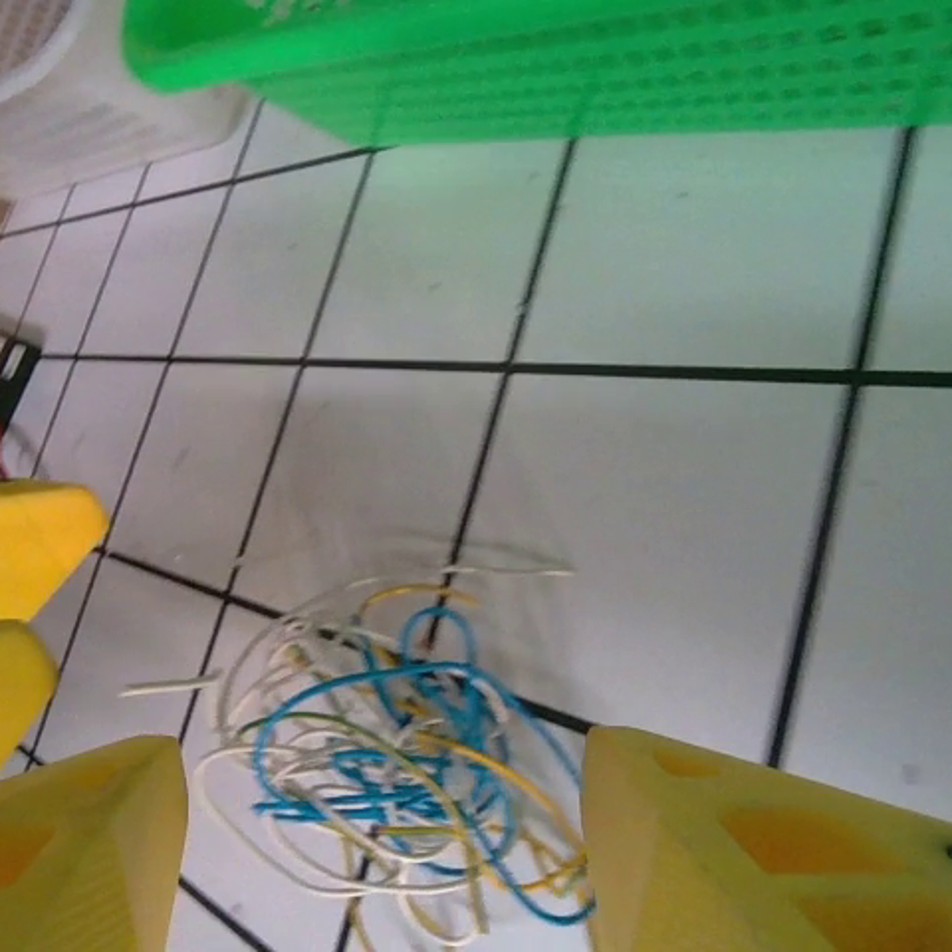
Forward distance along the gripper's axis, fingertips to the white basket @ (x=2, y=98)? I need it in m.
Approximately 0.330 metres.

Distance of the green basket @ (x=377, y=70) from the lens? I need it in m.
Approximately 0.241 metres.

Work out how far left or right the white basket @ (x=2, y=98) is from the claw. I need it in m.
Left 0.169 metres.

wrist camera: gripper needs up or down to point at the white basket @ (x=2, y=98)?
Up.

